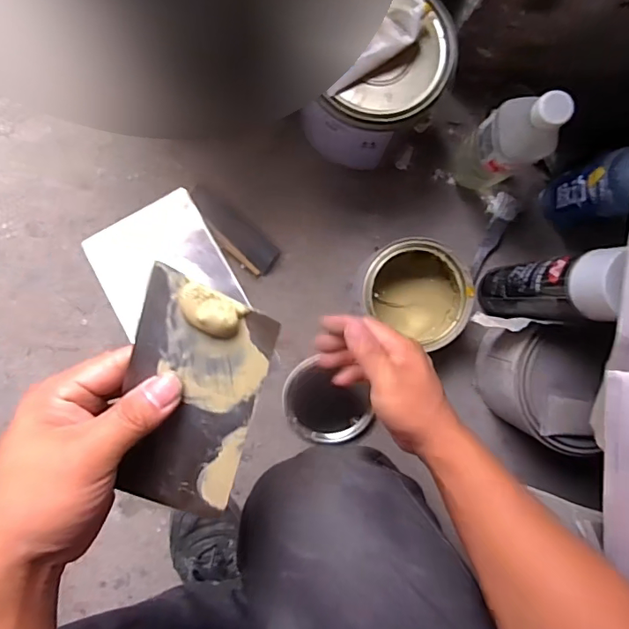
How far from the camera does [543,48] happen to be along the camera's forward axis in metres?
0.581

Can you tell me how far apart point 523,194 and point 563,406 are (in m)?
0.310

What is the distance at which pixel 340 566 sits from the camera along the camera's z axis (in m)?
0.362

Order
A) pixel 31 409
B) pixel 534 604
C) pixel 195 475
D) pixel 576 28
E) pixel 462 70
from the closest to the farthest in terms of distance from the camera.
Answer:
pixel 31 409, pixel 195 475, pixel 534 604, pixel 576 28, pixel 462 70

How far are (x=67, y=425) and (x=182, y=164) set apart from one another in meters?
0.488

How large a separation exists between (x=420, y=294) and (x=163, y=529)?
46.6 cm

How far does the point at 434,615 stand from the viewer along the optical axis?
0.354m

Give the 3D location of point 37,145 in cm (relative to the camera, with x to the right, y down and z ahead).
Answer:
(-36.4, -22.2, 65.3)

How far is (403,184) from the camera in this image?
0.677 metres

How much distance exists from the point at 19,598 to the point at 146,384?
11.3 centimetres

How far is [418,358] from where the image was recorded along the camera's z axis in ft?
1.297

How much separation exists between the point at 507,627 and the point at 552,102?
42.9cm

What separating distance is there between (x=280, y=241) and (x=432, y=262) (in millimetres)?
202

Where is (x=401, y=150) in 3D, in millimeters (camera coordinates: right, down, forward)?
(116, -219, 663)

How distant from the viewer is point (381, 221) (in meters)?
0.671

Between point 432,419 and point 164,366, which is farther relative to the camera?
point 432,419

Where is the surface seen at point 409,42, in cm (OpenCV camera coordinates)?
(9.2, -26.5, 48.6)

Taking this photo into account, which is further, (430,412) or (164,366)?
(430,412)

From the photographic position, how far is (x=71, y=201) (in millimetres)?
646

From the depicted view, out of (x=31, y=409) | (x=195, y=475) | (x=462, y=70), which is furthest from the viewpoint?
(x=462, y=70)

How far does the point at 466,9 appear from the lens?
0.550 metres

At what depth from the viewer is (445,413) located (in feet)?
1.255

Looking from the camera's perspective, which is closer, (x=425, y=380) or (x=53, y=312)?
(x=425, y=380)
